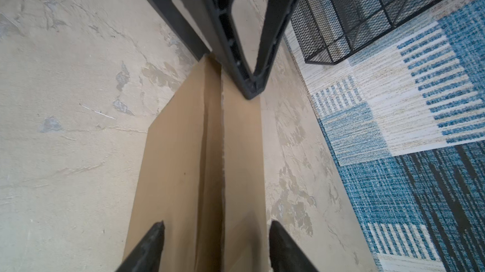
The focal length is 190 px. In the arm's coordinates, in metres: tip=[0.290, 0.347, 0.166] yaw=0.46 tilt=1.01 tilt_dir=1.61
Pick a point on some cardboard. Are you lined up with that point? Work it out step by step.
Cardboard: at (200, 188)
Where the gripper would land if lowered vertically: (214, 234)
Error right in the picture ≈ -0.010 m
Error up in the picture ≈ 0.021 m
Picture right, in the arm's axes = (cos(yaw), sin(yaw)) = (cos(0.46), sin(0.46)) = (0.896, 0.444)
Picture up, in the arm's axes = (-sin(yaw), cos(yaw)) = (-0.444, 0.896)
Move = error right * picture right + error up * picture up = -0.010 * (0.896, 0.444) + 0.021 * (-0.444, 0.896) = (-0.018, 0.014) m
New position = tip + move = (0.290, 0.347) + (-0.018, 0.014) = (0.272, 0.361) m
Distance to move = sqrt((-0.018)^2 + 0.014^2) = 0.023 m
Lined up (within 0.02 m)? 0.023 >= 0.02, so no
